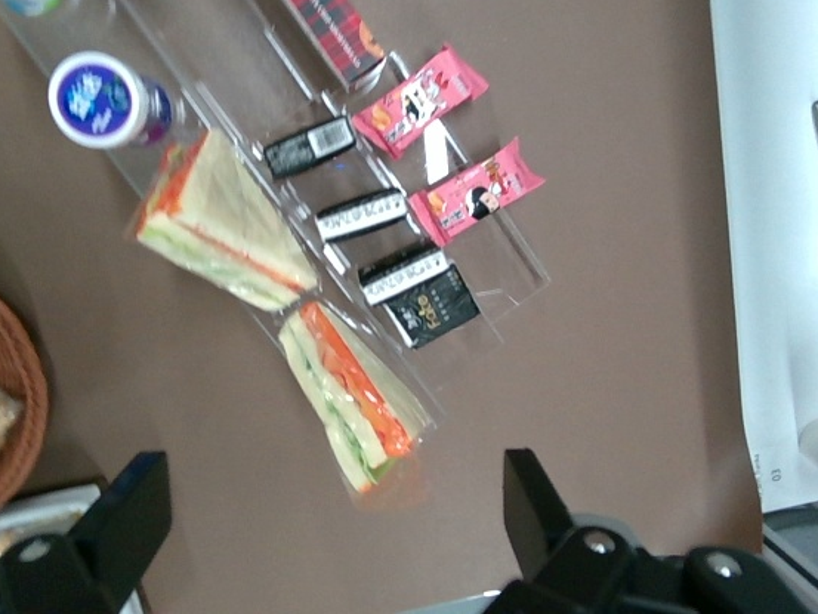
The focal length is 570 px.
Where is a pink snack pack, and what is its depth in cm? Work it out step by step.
Location: (445, 82)
Edges: (372, 141), (467, 66)
Size in pixels = sqrt((467 - 372)**2 + (141 - 66)**2) = 121 px
Physical size ~ 11.1 cm
Distance from the camera = focal length * physical size / size in pixels = 570 * 11.1 / 121 = 52.3 cm
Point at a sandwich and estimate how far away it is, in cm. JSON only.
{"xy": [209, 218], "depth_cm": 34.6}
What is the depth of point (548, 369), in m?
0.645
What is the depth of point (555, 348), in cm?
64.2
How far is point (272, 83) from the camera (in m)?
0.558
